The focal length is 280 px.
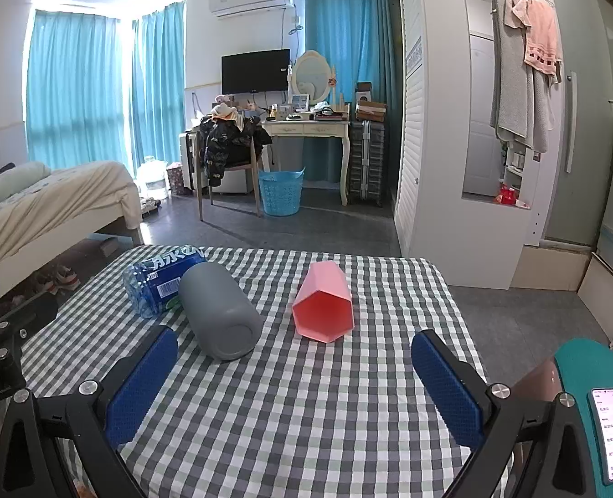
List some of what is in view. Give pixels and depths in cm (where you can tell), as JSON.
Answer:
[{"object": "bed", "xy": [36, 211]}, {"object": "blue basket", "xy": [281, 192], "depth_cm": 202.1}, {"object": "pink cup", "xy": [324, 303], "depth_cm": 28.3}, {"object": "blue water bottle", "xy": [162, 279]}, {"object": "grey cylinder", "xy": [218, 312], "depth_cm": 25.1}, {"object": "checked tablecloth", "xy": [296, 420], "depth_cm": 20.9}]

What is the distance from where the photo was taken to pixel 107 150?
268.6 cm

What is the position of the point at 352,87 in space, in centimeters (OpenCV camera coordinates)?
(43.9, -148.2, 226.0)

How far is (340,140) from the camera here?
7.764ft

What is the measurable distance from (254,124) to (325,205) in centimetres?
90.2

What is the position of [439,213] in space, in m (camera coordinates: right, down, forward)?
(0.571, -0.153, 1.111)

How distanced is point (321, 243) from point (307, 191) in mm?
1025

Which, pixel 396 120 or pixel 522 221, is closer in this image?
pixel 522 221

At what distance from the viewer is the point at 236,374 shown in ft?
0.830

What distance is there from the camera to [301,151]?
259.8 centimetres

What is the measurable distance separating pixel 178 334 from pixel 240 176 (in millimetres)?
2397

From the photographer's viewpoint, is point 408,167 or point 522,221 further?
point 408,167

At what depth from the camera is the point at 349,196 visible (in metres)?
2.357

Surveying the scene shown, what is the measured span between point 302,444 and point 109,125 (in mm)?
3830

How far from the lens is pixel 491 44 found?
0.738m

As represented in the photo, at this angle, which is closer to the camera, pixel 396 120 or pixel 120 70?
pixel 396 120

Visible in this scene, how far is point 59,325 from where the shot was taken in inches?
10.79

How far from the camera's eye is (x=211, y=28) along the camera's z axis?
2.236 meters
